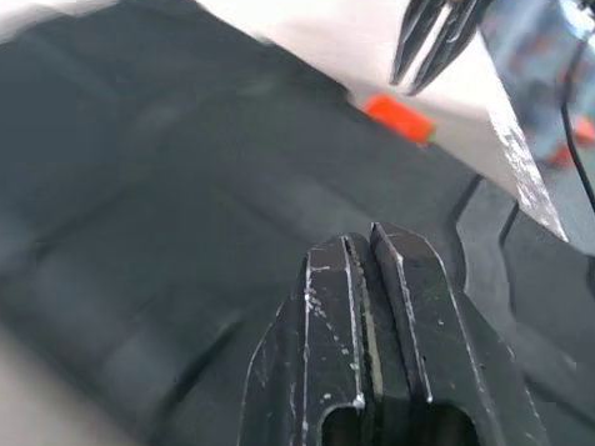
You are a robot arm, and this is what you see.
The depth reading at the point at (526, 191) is 27 centimeters.
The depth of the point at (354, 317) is 6 centimeters.
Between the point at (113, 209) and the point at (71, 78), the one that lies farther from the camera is the point at (71, 78).
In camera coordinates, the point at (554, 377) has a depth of 18 centimeters.
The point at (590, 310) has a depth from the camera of 21 centimeters.
